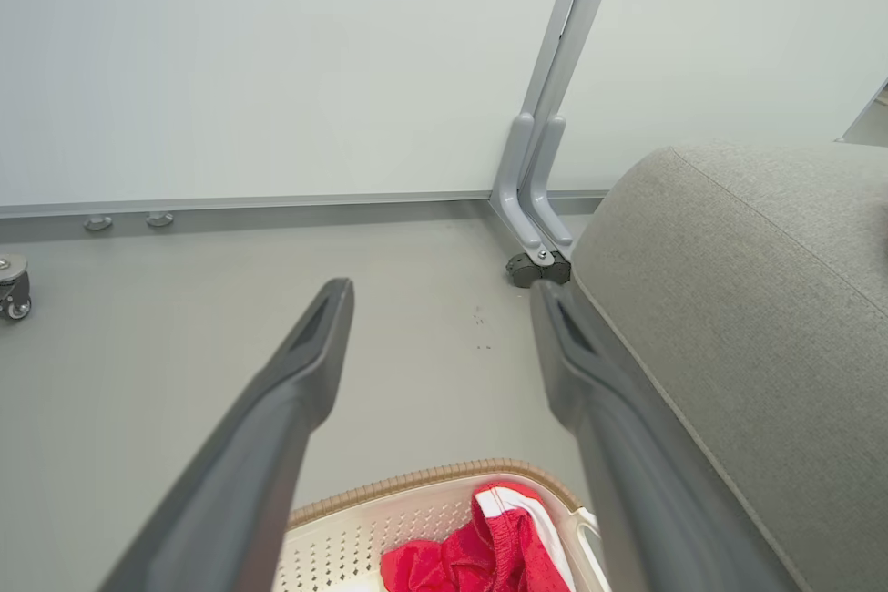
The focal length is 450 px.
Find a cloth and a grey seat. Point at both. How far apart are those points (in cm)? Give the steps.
Cloth: pixel (495, 568), depth ≈ 37.7 cm
Grey seat: pixel (839, 395), depth ≈ 35.1 cm
Difference in the image plane ≈ 31.7 cm
Depth difference = 37.7 - 35.1 = 2.6 cm
Total distance = √(difference in the image plane² + depth difference²) = √(31.7² + 2.6²) = 31.8 cm
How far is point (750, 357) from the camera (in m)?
0.413
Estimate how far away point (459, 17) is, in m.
0.618
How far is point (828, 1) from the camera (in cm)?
80.3
